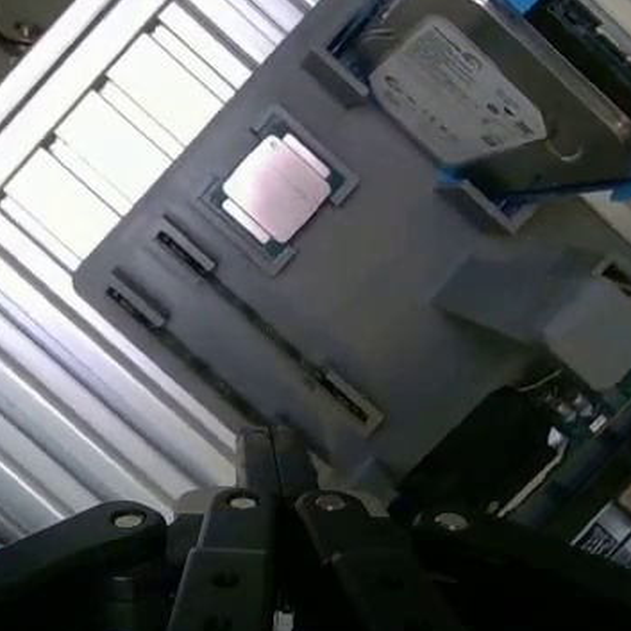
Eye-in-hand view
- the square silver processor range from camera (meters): 0.343
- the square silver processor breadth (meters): 0.048
